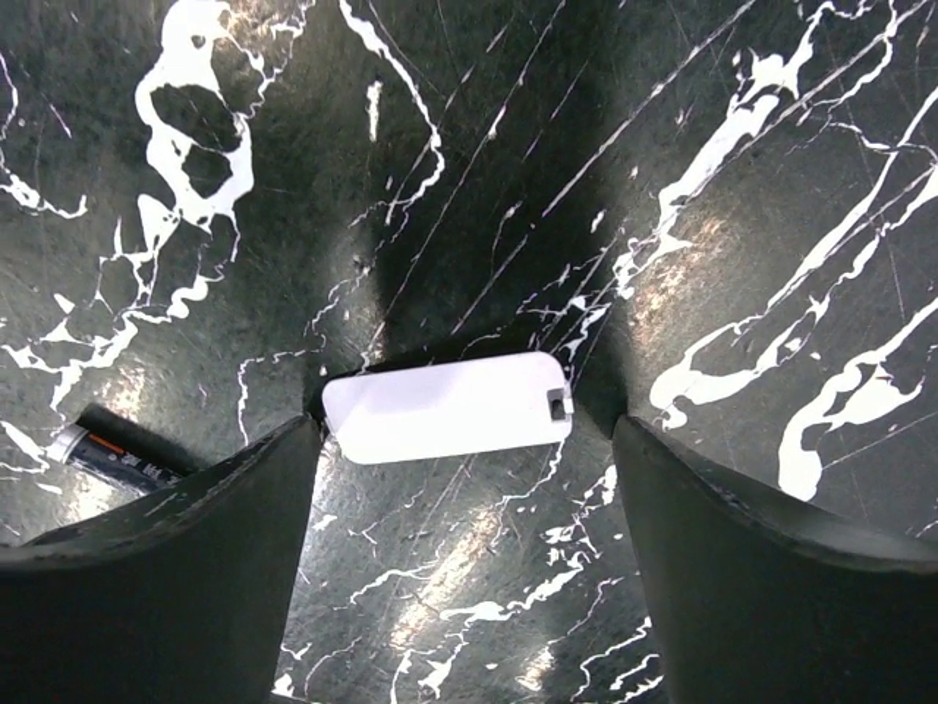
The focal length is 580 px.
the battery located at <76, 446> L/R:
Left.
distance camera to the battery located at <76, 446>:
145 millimetres.
